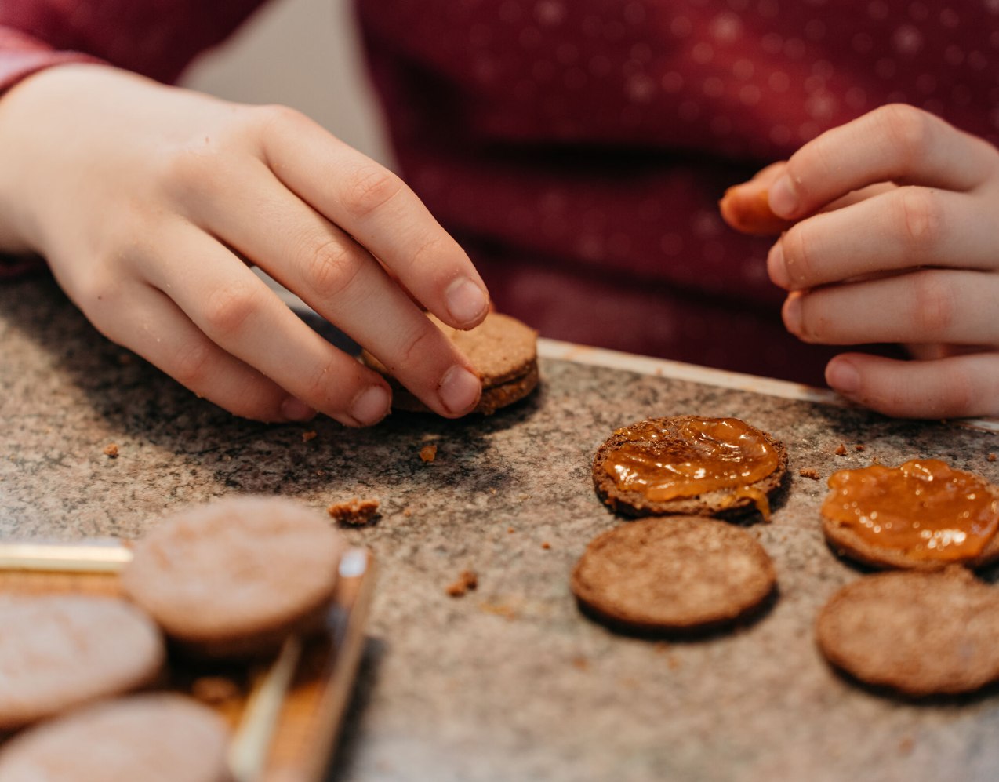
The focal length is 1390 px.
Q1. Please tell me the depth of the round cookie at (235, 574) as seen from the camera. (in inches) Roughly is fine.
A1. 12

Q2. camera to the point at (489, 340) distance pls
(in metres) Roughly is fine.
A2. 0.41

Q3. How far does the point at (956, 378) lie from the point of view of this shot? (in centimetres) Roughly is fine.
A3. 39

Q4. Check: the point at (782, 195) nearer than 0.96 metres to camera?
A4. yep

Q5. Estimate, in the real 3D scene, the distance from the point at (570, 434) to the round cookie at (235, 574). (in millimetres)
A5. 124

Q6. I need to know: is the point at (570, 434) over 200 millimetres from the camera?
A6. yep

